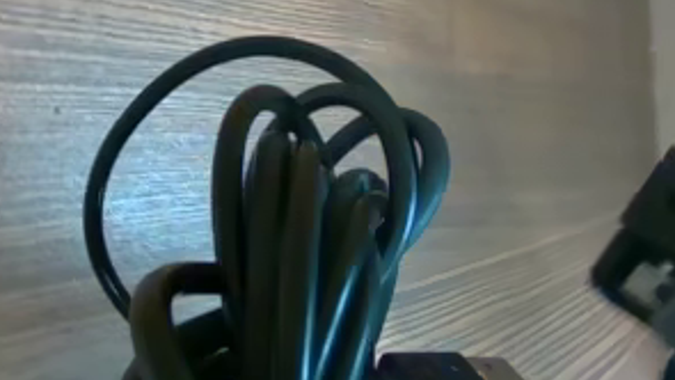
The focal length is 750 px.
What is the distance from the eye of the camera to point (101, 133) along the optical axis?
0.819 feet

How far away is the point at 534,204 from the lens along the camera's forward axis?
0.550 meters

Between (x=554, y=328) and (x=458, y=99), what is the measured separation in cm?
21.7

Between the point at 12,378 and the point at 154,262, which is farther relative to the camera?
the point at 154,262

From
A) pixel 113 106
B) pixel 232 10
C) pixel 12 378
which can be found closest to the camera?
pixel 12 378

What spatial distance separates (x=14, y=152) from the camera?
224 mm

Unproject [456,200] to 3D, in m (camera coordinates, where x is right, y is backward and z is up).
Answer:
(0.071, -0.454, -0.006)

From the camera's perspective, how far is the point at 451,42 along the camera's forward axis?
45.5cm

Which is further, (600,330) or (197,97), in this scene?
(600,330)

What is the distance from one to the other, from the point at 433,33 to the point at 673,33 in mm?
494

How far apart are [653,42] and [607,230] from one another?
26.7 cm

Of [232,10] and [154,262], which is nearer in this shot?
[154,262]

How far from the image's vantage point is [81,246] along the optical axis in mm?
243

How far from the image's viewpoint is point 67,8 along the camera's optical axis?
0.240 metres

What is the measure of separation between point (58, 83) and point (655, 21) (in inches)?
29.48

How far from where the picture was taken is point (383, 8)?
0.394 m

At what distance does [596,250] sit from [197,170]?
0.469m

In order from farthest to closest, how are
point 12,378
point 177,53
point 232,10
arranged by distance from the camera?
point 232,10 > point 177,53 > point 12,378

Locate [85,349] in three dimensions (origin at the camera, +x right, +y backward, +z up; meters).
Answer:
(-0.084, -0.244, -0.053)

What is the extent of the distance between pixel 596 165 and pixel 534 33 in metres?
0.164

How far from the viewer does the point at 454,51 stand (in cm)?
45.7

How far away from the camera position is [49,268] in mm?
233

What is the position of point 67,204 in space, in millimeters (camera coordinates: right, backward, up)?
(-89, -239, -5)
